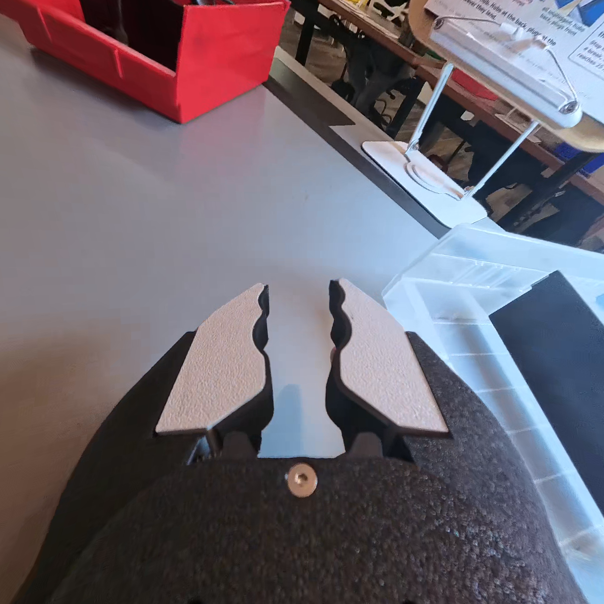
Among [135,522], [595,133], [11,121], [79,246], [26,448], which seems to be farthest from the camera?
[595,133]

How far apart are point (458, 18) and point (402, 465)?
0.486m

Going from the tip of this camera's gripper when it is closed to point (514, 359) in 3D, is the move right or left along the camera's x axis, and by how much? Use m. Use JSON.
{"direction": "right", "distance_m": 0.214}

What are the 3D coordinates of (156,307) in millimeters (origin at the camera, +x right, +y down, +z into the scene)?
(-101, 4, 175)

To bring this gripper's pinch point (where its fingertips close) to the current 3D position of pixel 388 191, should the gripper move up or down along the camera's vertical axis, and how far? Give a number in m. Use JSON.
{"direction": "up", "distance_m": 0.160}

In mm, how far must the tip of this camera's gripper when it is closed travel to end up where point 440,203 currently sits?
387

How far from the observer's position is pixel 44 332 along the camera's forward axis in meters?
0.146

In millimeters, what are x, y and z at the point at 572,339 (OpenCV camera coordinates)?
(228, 32, 214)

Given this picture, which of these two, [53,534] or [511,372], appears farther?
[511,372]

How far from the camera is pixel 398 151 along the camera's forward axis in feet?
1.579

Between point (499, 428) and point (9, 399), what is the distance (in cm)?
20.5

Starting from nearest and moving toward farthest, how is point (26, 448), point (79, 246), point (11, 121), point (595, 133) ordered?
point (26, 448) < point (79, 246) < point (11, 121) < point (595, 133)

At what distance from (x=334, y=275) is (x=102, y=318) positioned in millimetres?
185

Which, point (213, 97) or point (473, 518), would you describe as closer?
point (473, 518)

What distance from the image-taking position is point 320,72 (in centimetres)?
310.1

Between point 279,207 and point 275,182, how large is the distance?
0.044m

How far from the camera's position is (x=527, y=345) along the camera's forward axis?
244mm

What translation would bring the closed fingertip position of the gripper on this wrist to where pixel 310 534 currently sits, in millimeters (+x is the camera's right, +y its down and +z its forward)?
(2, 47, -101)

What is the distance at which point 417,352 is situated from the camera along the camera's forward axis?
0.277 feet

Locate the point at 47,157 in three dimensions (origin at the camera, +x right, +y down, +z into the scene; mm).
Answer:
(-214, -122, 213)

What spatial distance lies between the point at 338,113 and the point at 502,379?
1.732 feet

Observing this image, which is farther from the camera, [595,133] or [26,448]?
[595,133]

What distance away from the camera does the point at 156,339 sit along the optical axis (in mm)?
164

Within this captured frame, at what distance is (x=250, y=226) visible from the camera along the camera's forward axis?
0.248 meters

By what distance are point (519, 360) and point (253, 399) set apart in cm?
29.4

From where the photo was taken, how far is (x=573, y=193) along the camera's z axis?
1.138m

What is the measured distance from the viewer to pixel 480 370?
243 millimetres
